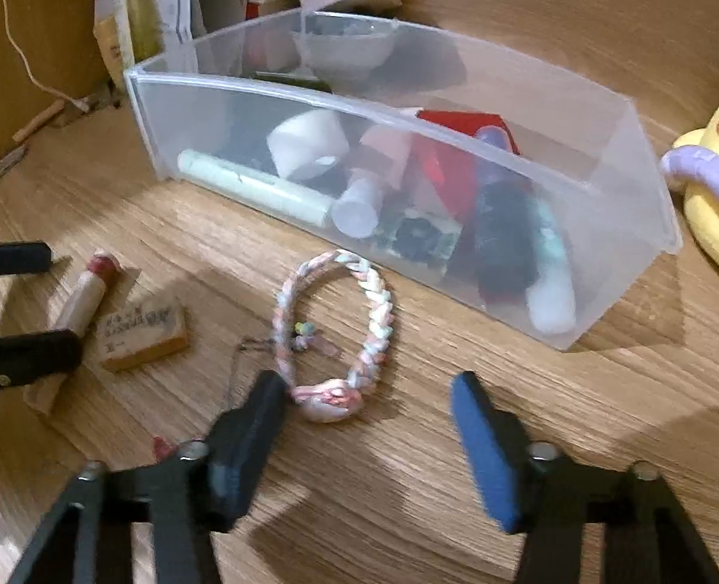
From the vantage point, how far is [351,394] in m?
0.117

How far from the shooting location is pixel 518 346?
0.464 ft

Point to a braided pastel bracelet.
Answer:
(372, 311)

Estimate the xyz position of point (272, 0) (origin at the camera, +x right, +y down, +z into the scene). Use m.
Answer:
(-0.079, -0.262, 0.244)

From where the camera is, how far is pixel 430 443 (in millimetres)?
117

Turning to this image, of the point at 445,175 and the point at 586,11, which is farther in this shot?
the point at 586,11

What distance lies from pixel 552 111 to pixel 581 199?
0.524ft

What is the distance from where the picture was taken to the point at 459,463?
11.2 cm

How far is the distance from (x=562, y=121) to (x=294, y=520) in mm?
264

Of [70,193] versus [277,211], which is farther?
[70,193]

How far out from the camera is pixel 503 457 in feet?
0.235

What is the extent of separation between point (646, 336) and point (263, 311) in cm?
18.7

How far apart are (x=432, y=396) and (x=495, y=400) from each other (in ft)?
0.081

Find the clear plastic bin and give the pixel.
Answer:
(253, 98)

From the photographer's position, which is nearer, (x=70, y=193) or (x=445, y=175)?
(x=445, y=175)

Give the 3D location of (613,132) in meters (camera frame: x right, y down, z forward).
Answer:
(0.166, -0.104, 0.181)

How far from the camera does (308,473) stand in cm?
10.9

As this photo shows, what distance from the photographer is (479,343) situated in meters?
0.142

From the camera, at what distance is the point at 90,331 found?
5.37 inches
